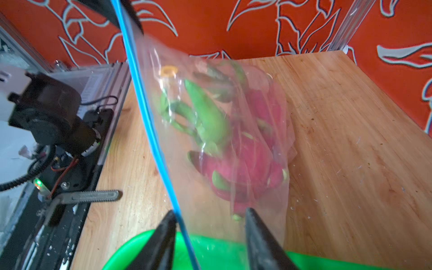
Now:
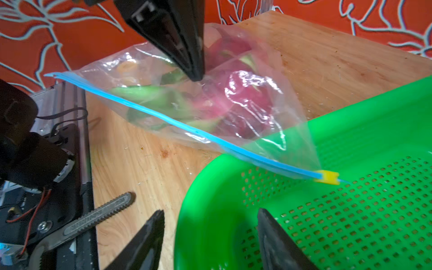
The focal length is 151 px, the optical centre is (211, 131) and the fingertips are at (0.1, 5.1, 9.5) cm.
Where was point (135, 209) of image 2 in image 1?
[117, 206]
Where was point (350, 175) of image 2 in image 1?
out of view
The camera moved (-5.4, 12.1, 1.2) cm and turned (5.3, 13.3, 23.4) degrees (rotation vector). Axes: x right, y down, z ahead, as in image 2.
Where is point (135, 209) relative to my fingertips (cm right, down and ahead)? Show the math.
Same point in image 1: (117, 206)
Lens distortion: small
With the camera's turn undone = (117, 206) rotated by (-5.3, -13.3, -23.4) degrees = (105, 288)
Shift in y = 288 - 209 = 79 px
Pixels from centre = 288 - 131 = 157 px
Depth = (focal length × move down - pixels from centre × move ahead) / shift = (151 × 12.1 - 157 × 1.2) / 79 = (1827.1 - 188.4) / 79 = 1638.7 / 79 = 20.7 cm
Right of the camera ≈ -10.4 cm
Down from the camera ≈ 10.0 cm
Offset = (right, down, depth) - fingertips = (-10.4, 10.0, 20.7) - (0.1, 5.1, 9.5) = (-10.5, 4.9, 11.2) cm
Between the fingers? no
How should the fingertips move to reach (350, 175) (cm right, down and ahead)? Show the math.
Same point in image 1: out of view, so can't triangulate
Estimated depth ≈ 20.1 cm
Right of the camera ≈ 18.5 cm
Down from the camera ≈ 5.4 cm
Offset = (right, down, depth) - fingertips = (18.5, 5.4, 20.1) - (0.1, 5.1, 9.5) = (18.4, 0.3, 10.6) cm
Between the fingers? no
